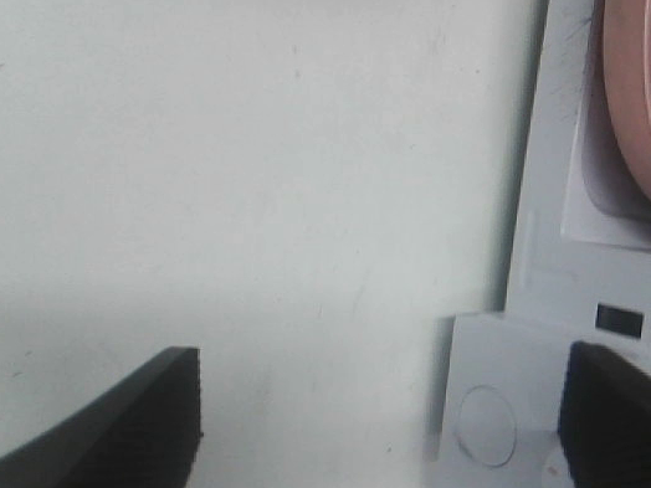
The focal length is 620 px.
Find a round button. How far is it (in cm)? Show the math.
Position in the image: (486, 424)
Edges: (479, 461), (496, 391)
Apparent size = √((496 − 479)² + (461 − 391)²) = 72 px
True size ≈ 3.4 cm
Distance from the camera = focal length × true size ÷ apparent size = 620 × 3.4 ÷ 72 = 29.3 cm
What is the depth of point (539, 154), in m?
0.303
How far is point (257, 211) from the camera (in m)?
0.254
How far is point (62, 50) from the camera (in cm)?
20.7
